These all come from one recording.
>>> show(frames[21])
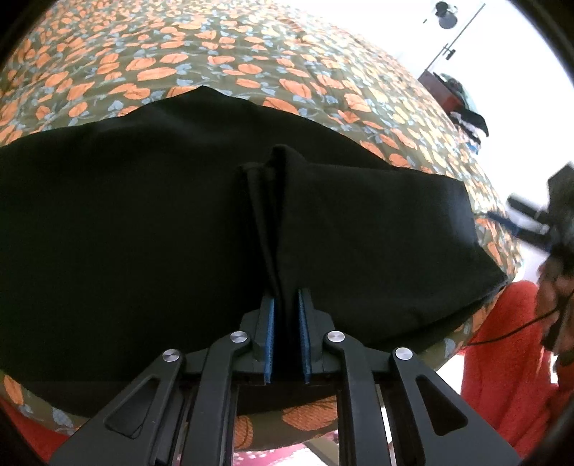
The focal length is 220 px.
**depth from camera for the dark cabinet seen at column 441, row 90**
123.7 centimetres

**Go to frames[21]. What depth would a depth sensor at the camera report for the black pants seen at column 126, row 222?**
10.5 centimetres

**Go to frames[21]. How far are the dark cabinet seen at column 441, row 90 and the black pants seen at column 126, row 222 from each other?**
224.8 centimetres

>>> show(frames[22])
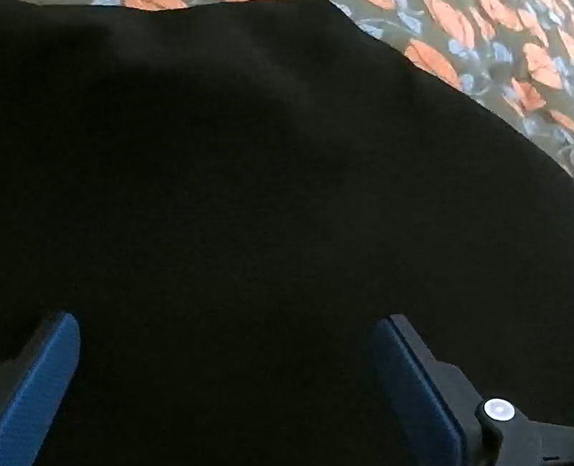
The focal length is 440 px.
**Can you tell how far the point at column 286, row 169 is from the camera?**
14.7 centimetres

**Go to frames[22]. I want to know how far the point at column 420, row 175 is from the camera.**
16.9 centimetres

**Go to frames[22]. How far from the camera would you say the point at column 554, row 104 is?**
30.8 centimetres

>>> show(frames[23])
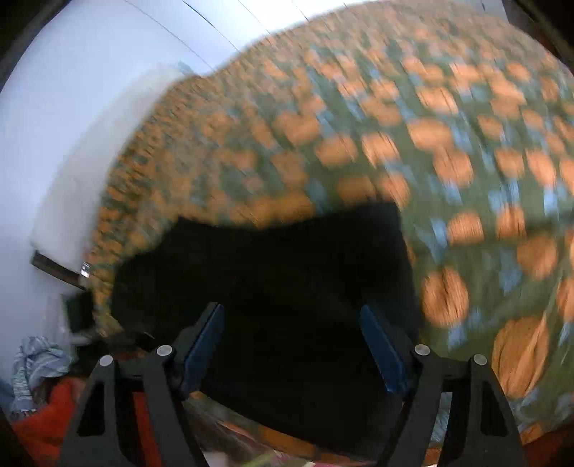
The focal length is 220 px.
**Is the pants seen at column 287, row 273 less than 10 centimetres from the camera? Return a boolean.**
False

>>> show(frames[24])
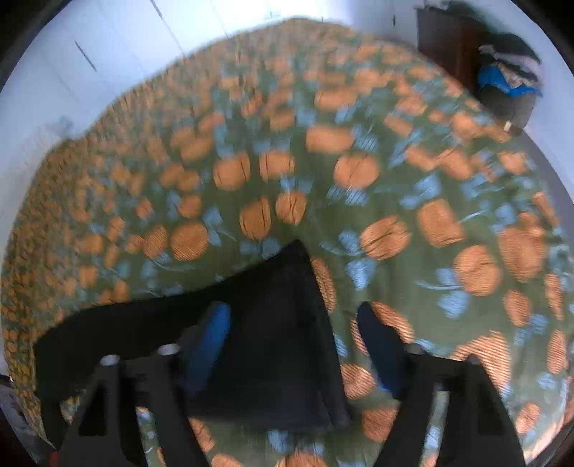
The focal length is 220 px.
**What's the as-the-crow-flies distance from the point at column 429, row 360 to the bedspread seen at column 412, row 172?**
16.3 centimetres

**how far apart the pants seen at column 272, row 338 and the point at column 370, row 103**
28.2 centimetres

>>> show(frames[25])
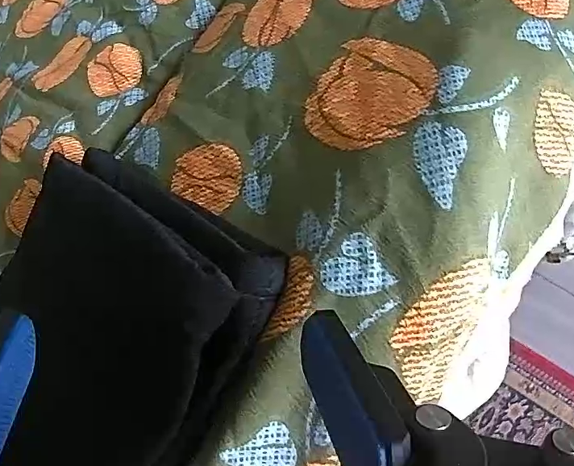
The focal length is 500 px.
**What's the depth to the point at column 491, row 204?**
14.3 centimetres

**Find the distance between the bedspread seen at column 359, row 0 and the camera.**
19.0 centimetres

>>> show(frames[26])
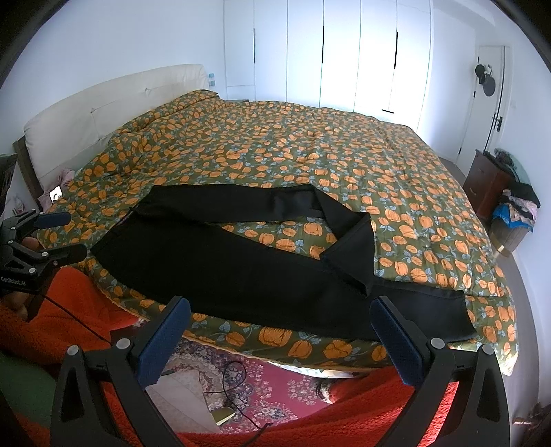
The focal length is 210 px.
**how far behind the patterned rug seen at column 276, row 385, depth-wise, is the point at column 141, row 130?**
27.2 centimetres

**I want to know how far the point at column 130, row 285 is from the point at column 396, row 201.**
77.6 centimetres

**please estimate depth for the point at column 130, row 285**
38.4 centimetres

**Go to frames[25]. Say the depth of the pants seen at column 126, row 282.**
16.4 centimetres

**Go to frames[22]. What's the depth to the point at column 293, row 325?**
12.9 centimetres

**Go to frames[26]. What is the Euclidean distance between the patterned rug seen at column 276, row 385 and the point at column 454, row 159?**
347.0 centimetres

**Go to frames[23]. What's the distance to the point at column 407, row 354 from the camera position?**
6.8 centimetres

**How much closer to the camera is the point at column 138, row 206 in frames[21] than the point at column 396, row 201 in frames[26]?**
48.9 centimetres

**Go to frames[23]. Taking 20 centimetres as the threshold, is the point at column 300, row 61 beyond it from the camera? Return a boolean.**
True

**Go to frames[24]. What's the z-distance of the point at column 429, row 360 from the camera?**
6.3 centimetres

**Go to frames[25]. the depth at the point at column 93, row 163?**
21.5 centimetres

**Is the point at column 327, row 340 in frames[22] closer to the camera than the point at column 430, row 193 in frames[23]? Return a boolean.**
True

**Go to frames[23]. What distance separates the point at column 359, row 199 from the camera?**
19.1 centimetres

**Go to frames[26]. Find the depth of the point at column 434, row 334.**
28.0 centimetres

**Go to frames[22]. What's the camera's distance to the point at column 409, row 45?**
23.8 centimetres

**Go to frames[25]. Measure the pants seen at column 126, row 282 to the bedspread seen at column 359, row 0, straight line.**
14.6 centimetres

